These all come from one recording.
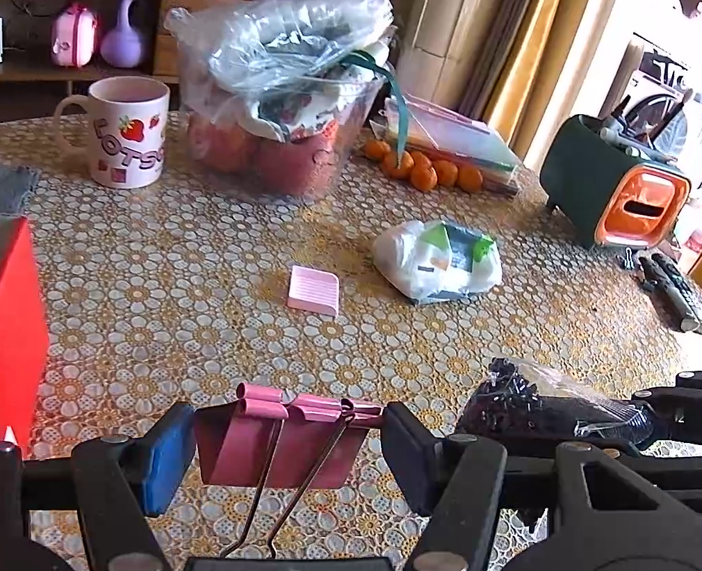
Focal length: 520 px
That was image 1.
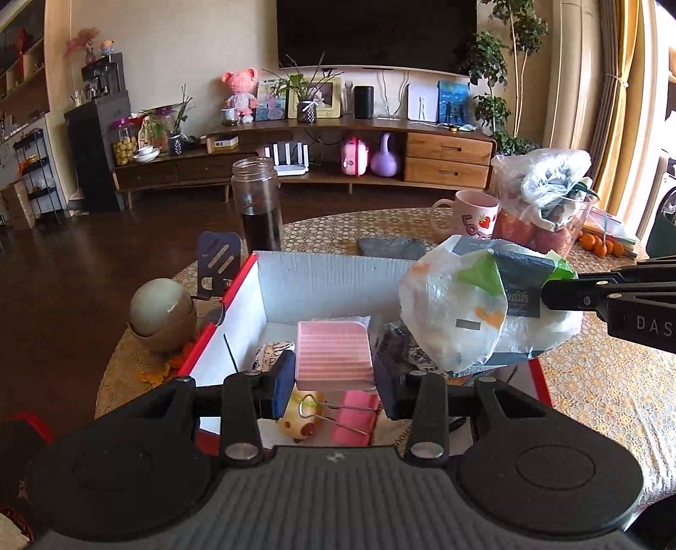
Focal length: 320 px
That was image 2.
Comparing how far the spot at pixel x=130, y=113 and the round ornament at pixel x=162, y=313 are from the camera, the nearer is the round ornament at pixel x=162, y=313.
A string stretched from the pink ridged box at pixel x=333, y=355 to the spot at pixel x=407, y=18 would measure 77.6 inches.
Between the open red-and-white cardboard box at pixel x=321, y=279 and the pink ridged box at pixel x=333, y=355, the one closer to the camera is the pink ridged box.
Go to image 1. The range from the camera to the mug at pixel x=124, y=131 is 16.9 inches.
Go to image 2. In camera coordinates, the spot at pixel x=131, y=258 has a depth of 58.0 inches.
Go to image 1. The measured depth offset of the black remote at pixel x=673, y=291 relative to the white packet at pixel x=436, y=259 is 6.0 inches.
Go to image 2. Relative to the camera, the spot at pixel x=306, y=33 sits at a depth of 56.2 inches.
